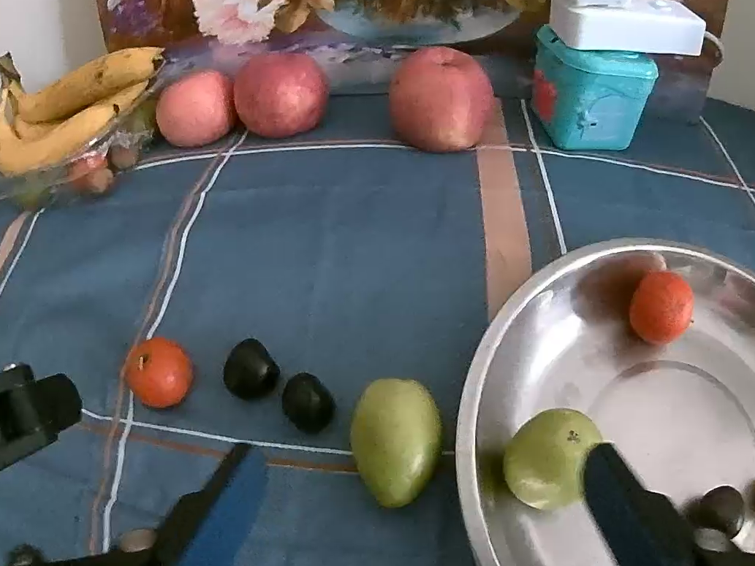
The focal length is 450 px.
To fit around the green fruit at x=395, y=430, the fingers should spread 35 millimetres.
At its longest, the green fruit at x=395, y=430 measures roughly 52 millimetres.
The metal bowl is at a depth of 202 millimetres.
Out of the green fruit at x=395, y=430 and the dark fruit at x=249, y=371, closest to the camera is the green fruit.
